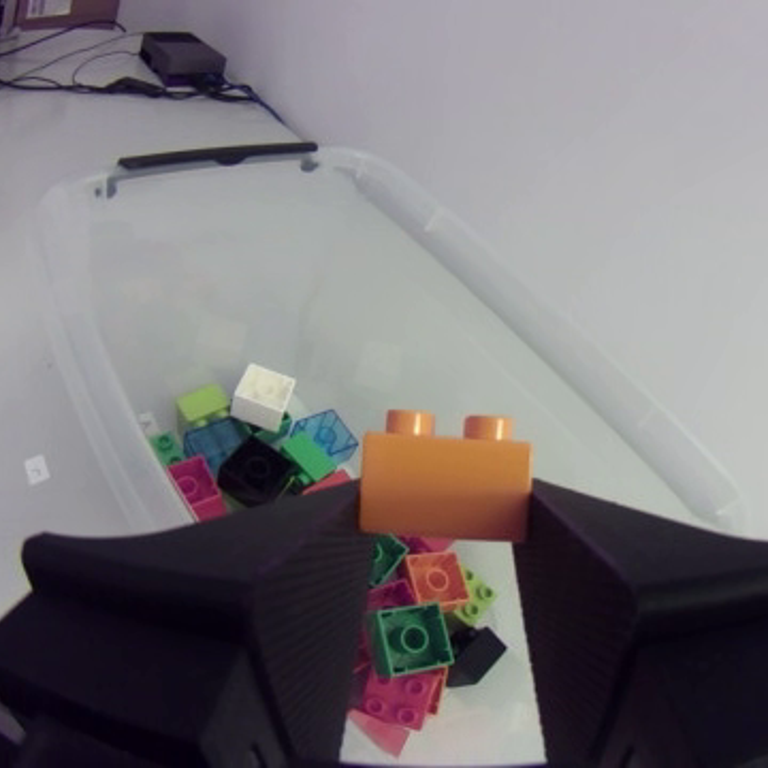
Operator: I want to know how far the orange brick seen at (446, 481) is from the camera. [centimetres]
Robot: The depth of the orange brick seen at (446, 481) is 8.3 centimetres.
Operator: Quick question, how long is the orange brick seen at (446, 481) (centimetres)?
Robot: The longest measurement of the orange brick seen at (446, 481) is around 3.0 centimetres.
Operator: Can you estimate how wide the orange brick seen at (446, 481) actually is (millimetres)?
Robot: Side to side, the width of the orange brick seen at (446, 481) is about 18 millimetres.
